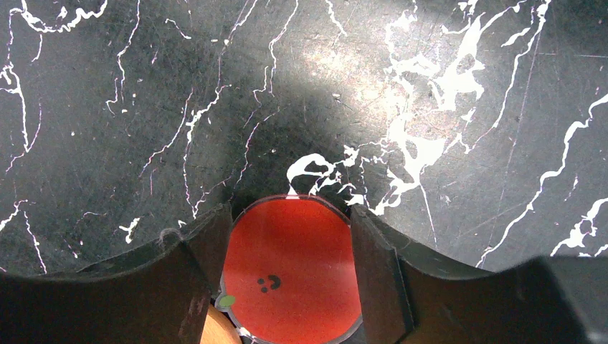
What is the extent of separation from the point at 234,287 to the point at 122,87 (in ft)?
0.368

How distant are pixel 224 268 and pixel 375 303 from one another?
0.087m

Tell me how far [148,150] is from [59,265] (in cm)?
8.6

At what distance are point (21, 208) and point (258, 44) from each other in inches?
5.91

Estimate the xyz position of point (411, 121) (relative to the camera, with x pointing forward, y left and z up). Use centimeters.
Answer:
(14.2, -4.9, 2.5)

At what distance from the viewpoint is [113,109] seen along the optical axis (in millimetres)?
147

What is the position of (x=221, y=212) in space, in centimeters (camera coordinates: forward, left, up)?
(13.4, 3.6, -1.6)

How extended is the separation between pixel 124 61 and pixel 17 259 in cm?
12.5

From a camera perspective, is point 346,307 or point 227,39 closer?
point 227,39

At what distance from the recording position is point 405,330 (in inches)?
2.83

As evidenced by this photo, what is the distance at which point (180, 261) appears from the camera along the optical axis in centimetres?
8.9

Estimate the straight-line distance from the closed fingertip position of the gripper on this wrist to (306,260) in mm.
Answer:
28

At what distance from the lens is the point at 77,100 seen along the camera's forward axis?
0.147m

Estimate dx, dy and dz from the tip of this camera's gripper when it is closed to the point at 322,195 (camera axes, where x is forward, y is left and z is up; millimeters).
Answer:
(3, -16, 8)

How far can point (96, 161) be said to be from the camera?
153 mm

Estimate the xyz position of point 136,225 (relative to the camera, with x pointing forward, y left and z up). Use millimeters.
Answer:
(160, 87, -26)

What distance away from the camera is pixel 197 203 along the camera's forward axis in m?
0.156

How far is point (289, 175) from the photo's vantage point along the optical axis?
15.0 centimetres

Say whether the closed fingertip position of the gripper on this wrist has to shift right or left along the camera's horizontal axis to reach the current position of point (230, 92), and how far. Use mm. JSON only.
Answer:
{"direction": "left", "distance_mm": 26}

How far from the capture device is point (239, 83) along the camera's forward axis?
5.58 inches

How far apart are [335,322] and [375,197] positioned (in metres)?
0.071

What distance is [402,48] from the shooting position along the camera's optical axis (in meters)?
0.135

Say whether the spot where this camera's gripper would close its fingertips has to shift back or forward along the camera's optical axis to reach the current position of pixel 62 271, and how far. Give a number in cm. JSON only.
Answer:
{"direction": "forward", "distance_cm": 1.9}

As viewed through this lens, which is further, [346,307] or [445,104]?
[346,307]
